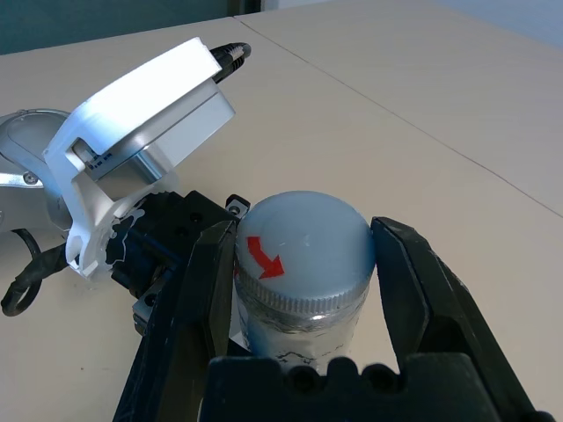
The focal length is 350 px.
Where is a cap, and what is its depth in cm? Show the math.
Position in the image: (305, 248)
Edge pixels: (237, 252), (374, 252)
Span in pixels = 374 - 237 = 137 px
True span ≈ 4.9 cm
Distance = focal length · true span / span in pixels = 350 · 4.9 / 137 = 12.5 cm
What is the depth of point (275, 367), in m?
0.063
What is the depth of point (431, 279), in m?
0.091
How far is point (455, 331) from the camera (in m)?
0.079
